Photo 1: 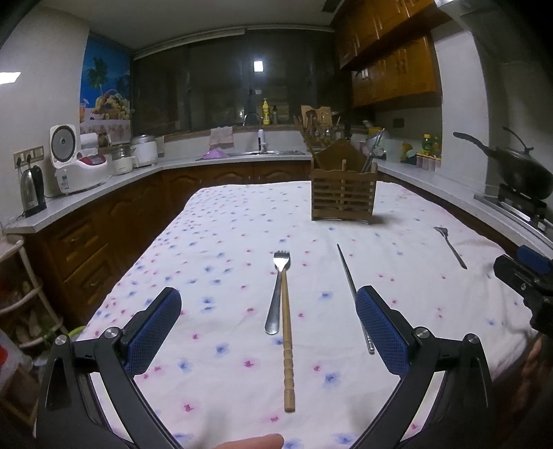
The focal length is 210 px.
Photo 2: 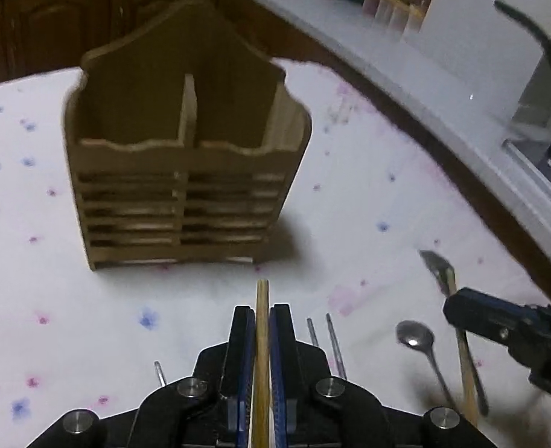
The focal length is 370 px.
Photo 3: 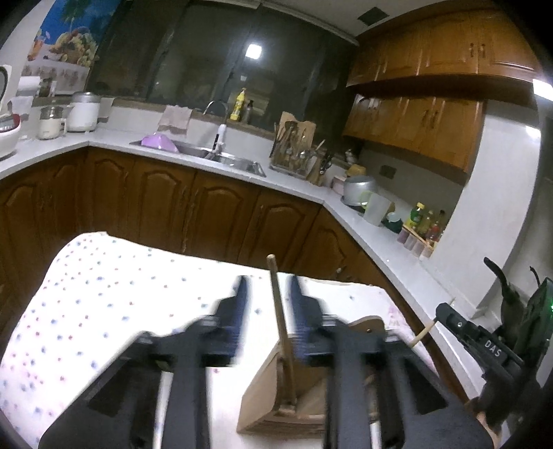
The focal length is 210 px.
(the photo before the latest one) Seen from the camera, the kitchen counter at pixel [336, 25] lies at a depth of 78 cm.
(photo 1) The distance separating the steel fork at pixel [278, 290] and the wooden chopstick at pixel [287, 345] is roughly 9 cm.
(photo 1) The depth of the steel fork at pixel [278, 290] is 26 cm.
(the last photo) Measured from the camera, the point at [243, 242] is 123 cm away.
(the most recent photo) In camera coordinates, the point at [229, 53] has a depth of 129 cm.
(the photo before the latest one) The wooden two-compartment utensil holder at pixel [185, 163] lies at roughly 21 cm from the camera.
